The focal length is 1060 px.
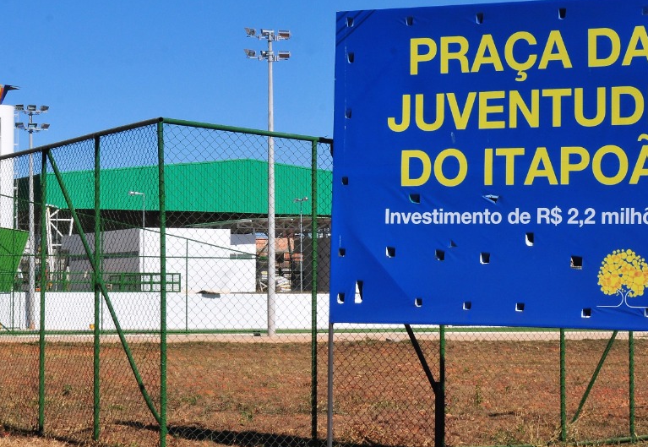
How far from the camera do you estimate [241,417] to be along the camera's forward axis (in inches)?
469

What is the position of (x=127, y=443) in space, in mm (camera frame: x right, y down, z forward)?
(-1809, 2021, 9623)

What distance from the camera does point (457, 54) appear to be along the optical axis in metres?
9.10

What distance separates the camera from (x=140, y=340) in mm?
28735

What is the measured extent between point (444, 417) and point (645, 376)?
920 centimetres

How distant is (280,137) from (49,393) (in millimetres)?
6724

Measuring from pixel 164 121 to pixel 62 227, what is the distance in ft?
85.2

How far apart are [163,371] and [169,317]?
24.0 m

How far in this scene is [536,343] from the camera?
29015 mm

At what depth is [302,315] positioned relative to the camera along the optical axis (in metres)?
35.6

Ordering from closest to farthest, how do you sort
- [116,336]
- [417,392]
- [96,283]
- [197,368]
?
[96,283] → [417,392] → [197,368] → [116,336]

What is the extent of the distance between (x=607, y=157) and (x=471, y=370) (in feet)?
36.4

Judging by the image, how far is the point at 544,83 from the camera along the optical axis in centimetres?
893

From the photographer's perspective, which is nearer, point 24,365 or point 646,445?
point 646,445

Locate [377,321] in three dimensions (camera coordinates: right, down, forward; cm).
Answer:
(45, 84, 909)

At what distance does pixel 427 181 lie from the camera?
911 centimetres

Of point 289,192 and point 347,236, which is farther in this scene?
point 289,192

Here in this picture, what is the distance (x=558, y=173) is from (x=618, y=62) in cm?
102

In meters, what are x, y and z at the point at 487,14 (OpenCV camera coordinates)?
(1.39, -1.78, 9.10)

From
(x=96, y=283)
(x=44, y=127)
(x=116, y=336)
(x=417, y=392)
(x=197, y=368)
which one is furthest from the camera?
(x=44, y=127)

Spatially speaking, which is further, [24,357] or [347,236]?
[24,357]

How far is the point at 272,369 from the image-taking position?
19.1 metres

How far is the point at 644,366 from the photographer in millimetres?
21396
